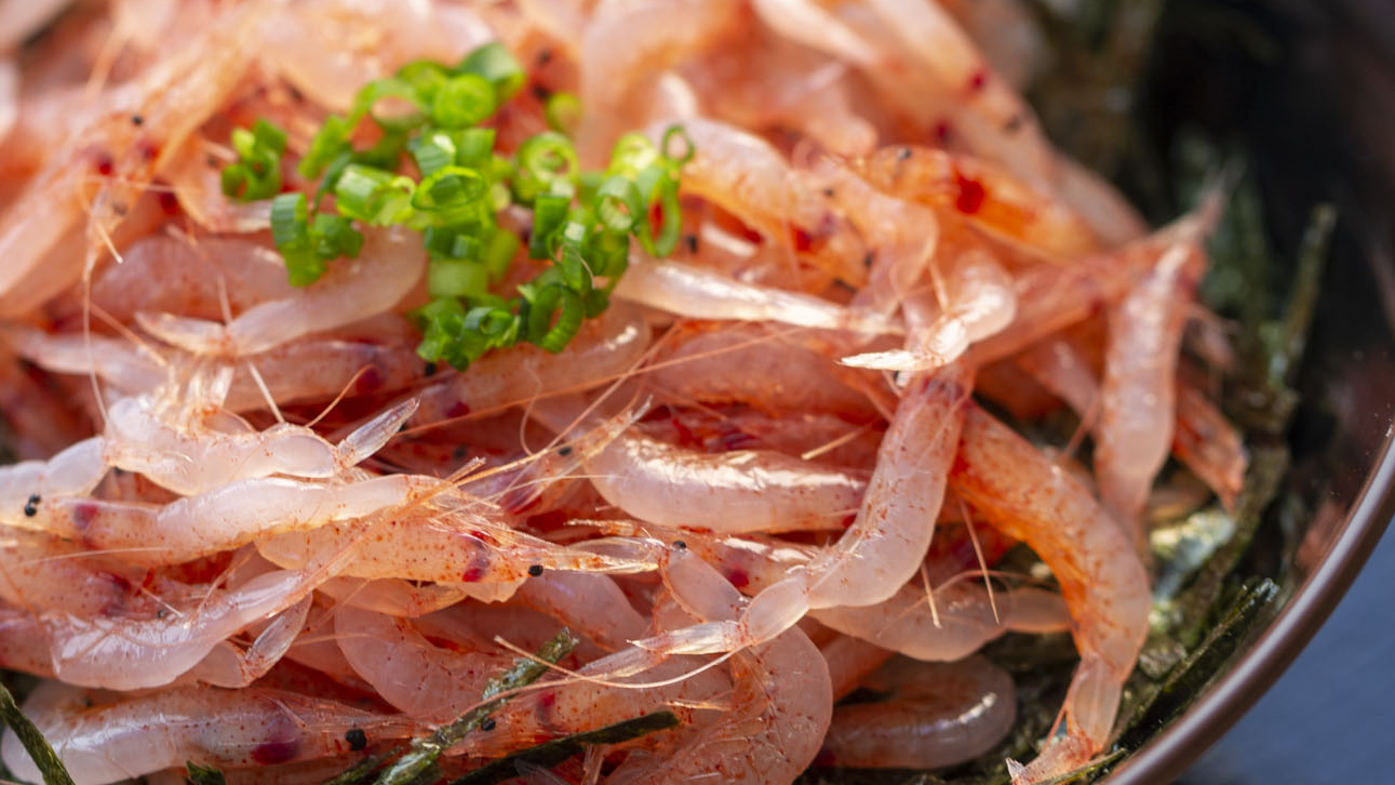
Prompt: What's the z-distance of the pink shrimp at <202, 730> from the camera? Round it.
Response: About 0.24 m from the camera.

